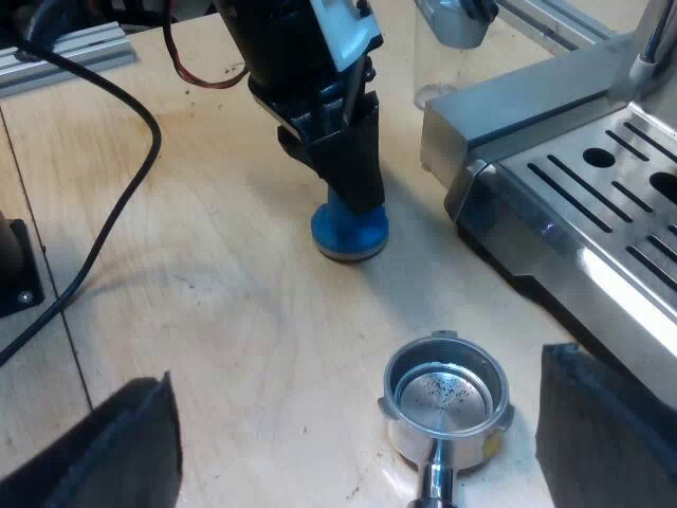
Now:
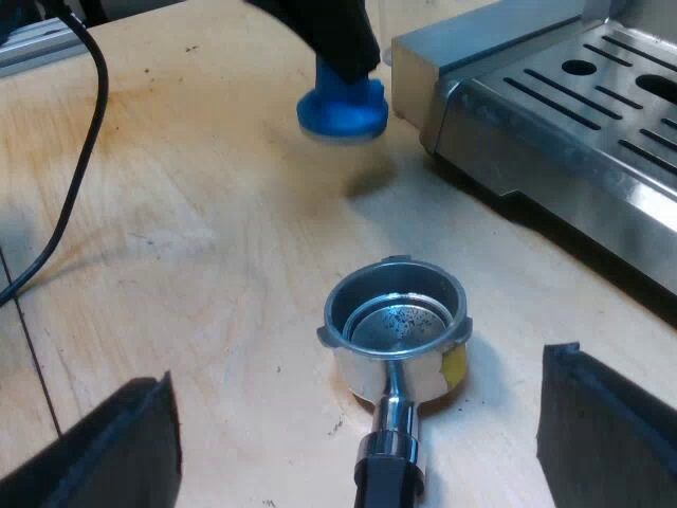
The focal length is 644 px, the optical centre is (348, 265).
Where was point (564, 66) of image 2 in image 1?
[585, 154]
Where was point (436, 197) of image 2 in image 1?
[455, 262]
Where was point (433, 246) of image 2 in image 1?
[449, 314]
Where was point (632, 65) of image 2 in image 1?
[648, 159]
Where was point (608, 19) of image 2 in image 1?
[632, 102]
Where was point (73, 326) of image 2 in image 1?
[122, 368]
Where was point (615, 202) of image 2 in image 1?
[617, 309]
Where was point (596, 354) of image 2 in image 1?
hidden
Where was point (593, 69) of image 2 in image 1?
[612, 161]
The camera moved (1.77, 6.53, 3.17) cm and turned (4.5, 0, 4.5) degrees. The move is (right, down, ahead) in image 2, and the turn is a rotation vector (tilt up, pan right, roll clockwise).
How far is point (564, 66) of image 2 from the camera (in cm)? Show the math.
Same point in image 1: (585, 154)
Lens distortion: small
With the camera's turn undone = (585, 154) rotated by (-4.5, 0, -4.5) degrees = (575, 187)
Shift in y = 187 - 66 = 121 px
Pixels from centre = 187 - 265 = -78 px
Depth = (focal length * move down - pixels from centre * move ahead) / shift = (644 * 6.53 - (-78) * 3.17) / 121 = (4205.32 - (-247.26)) / 121 = 4452.58 / 121 = 36.8 cm
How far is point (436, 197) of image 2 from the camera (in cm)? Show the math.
Same point in image 1: (455, 262)
Lens distortion: small
With the camera's turn undone = (455, 262) rotated by (-4.5, 0, -4.5) degrees = (457, 304)
Shift in y = 304 - 197 = 107 px
Pixels from centre = 304 - 265 = 39 px
Depth = (focal length * move down - pixels from centre * move ahead) / shift = (644 * 6.53 - 39 * 3.17) / 107 = (4205.32 - 123.63) / 107 = 4081.69 / 107 = 38.1 cm
